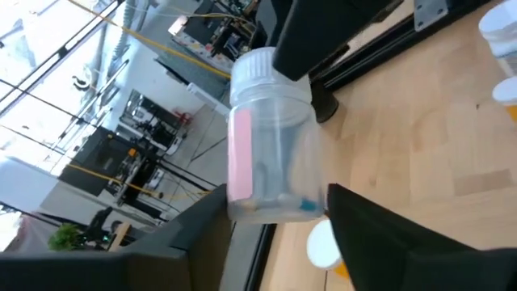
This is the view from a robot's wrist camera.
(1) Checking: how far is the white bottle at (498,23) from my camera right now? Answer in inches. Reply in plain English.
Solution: Roughly 9.6 inches.
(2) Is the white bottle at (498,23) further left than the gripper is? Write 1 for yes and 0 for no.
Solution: 0
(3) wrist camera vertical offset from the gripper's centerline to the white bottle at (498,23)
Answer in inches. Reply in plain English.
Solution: Moving 3.2 inches up aligns it.
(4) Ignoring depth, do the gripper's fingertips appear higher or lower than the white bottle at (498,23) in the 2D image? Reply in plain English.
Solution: The gripper's fingertips are lower in the 2D image.
